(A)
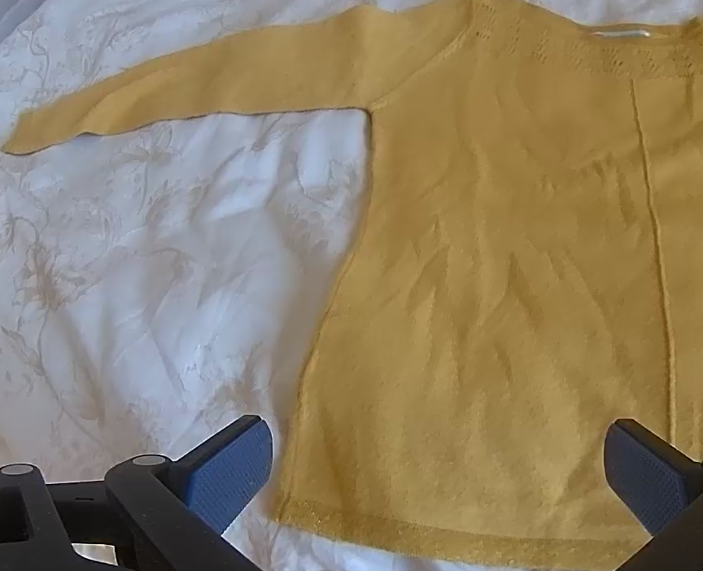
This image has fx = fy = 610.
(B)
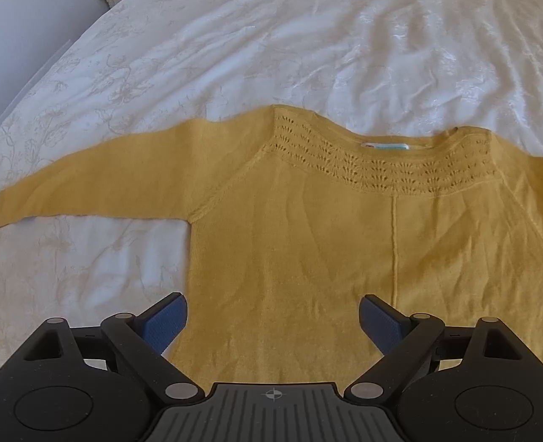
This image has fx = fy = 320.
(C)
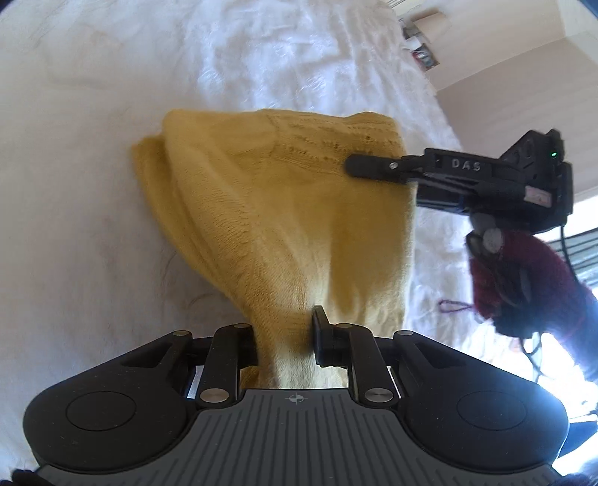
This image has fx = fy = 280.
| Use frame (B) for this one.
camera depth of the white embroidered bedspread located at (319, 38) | 48.1 centimetres |
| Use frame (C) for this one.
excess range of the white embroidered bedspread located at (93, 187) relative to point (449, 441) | 9.8 centimetres |
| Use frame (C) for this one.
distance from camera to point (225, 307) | 18.4 centimetres |
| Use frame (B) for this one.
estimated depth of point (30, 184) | 39.3 centimetres |
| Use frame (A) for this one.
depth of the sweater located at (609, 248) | 36.2 centimetres |
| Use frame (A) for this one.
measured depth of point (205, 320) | 39.0 centimetres |
